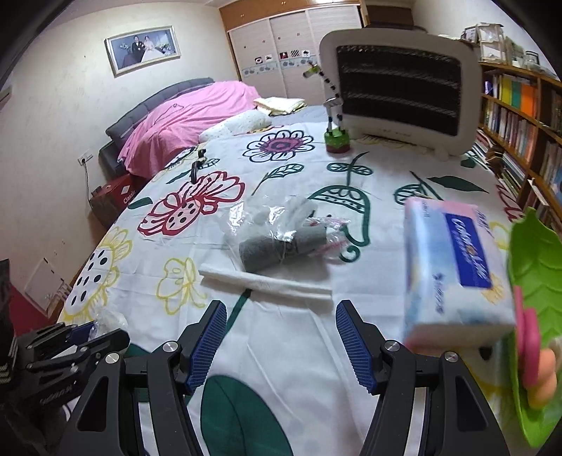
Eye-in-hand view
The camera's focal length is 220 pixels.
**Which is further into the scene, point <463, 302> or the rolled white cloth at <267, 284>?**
rolled white cloth at <267, 284>

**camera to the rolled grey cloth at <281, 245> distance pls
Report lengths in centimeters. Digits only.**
19.5

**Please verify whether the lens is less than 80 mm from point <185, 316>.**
No.

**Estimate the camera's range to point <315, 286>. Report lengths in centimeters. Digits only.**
18.3

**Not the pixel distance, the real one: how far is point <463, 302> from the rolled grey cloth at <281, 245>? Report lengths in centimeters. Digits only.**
15.4

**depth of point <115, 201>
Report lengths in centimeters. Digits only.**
136.1

